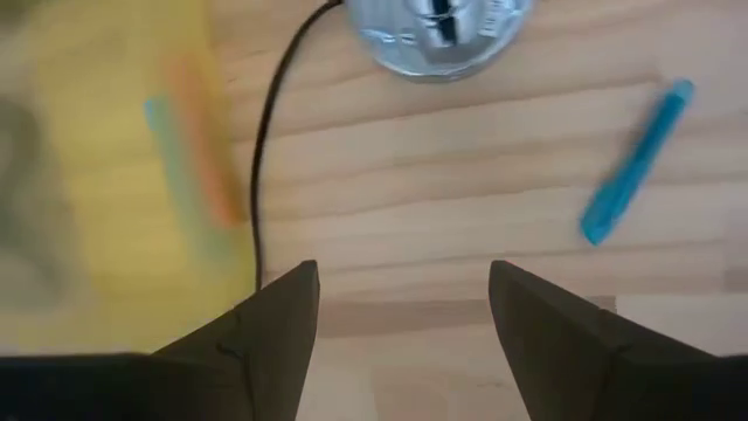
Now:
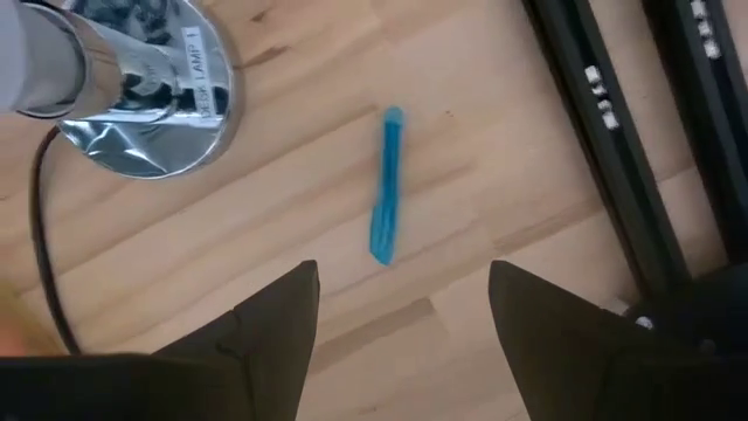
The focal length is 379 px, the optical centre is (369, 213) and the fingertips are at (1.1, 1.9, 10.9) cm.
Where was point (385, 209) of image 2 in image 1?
[622, 188]
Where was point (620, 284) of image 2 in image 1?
out of view
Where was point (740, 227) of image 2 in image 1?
out of view
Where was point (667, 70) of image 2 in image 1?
out of view
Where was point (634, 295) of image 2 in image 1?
out of view
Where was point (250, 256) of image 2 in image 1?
[451, 185]
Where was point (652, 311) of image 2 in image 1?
out of view
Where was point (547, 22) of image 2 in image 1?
out of view
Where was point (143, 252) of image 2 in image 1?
[352, 143]
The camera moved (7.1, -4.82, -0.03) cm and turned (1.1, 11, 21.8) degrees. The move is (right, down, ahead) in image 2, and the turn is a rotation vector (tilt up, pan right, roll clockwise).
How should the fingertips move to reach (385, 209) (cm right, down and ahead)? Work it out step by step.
Same point in image 1: (622, 188)
Lens distortion: small
Without the rotation = (622, 188) rotated by (-1.1, -11, -21.8) degrees = (506, 127)
Parallax in x = 506 - 385 = 121 px
Pixels from centre = 506 - 369 = 137 px
Depth = (focal length * move right - pixels from centre * move ahead) / parallax = (379 * 7.1 - 137 * (-0.03)) / 121 = (2690.9 - (-4.11)) / 121 = 2695.01 / 121 = 22.3 cm
Right of the camera = (x - centre x) * depth / focal length = (385 - 369) * 22.3 / 379 = 0.9 cm
Down from the camera = (y - centre y) * depth / focal length = (209 - 213) * 22.3 / 379 = -0.2 cm
From the fingertips = (right, down, depth) - fingertips = (0.9, -0.2, 22.3) - (1.1, 1.9, 10.9) = (-0.2, -2.1, 11.4) cm
Would the fingertips close on that exact spot? no
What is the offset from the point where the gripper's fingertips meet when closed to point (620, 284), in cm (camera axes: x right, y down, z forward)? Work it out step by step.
Same point in image 1: out of view, so can't triangulate
Estimated depth ~ 23.1 cm
Right of the camera = (x - centre x) * depth / focal length = (620 - 369) * 23.1 / 379 = 15.3 cm
Down from the camera = (y - centre y) * depth / focal length = (284 - 213) * 23.1 / 379 = 4.3 cm
From the fingertips = (right, down, depth) - fingertips = (15.3, 4.3, 23.1) - (1.1, 1.9, 10.9) = (14.2, 2.4, 12.2) cm
Would the fingertips close on that exact spot? no
